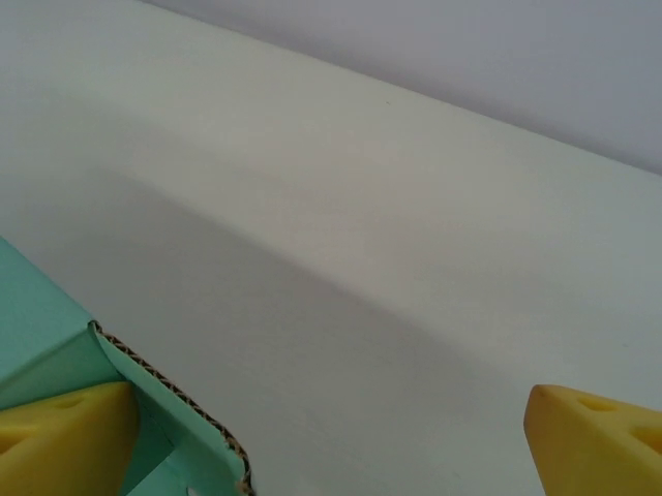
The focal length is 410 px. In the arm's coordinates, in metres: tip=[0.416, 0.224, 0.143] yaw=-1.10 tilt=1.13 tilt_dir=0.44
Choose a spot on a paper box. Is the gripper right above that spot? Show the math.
Paper box: at (56, 350)
Going straight down, the gripper lands at: (320, 485)
Offset right in the image ≈ -0.058 m
Offset up in the image ≈ 0.004 m
Image right, in the arm's axes = (cos(yaw), sin(yaw)) = (cos(-1.10), sin(-1.10)) = (0.454, -0.891)
Image up, in the arm's axes = (-sin(yaw), cos(yaw)) = (0.891, 0.454)
Move = offset right × image right + offset up × image up = -0.058 × (0.454, -0.891) + 0.004 × (0.891, 0.454) = (-0.023, 0.053) m
Target = tip + move = (0.416, 0.224) + (-0.023, 0.053) = (0.393, 0.277) m
Distance to move = √((-0.023)² + 0.053²) = 0.058 m
Lined up (within 0.02 m)? 0.058 ≥ 0.02, so no
